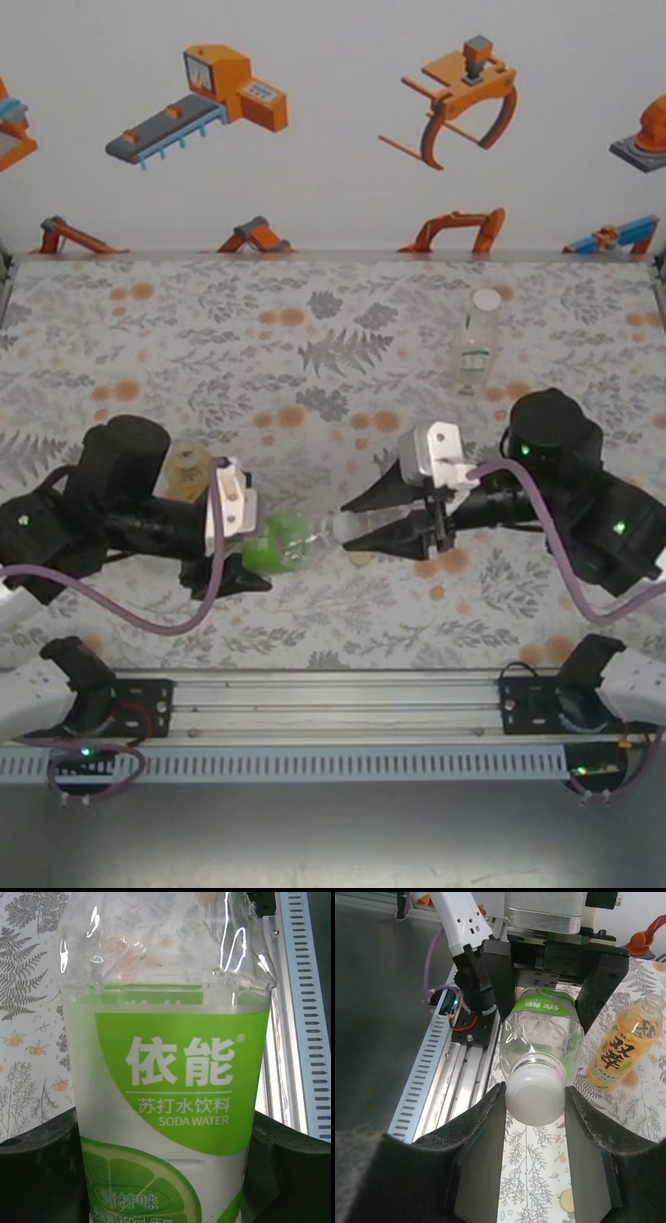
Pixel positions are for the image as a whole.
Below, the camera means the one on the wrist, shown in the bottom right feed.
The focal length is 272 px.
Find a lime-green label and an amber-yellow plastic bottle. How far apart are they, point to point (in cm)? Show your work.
Lime-green label: pixel (542, 1005), depth: about 19.2 cm
Amber-yellow plastic bottle: pixel (625, 1047), depth: about 36.9 cm
Offset across the image: about 11.8 cm
Depth offset = 36.9 - 19.2 = 17.7 cm
Distance = sqrt(offset across the image^2 + depth offset^2) = sqrt(11.8^2 + 17.7^2) = 21.3 cm
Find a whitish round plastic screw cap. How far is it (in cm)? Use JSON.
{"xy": [534, 1090], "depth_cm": 13.7}
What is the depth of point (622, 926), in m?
0.72
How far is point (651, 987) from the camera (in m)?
0.66
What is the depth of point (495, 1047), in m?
0.52
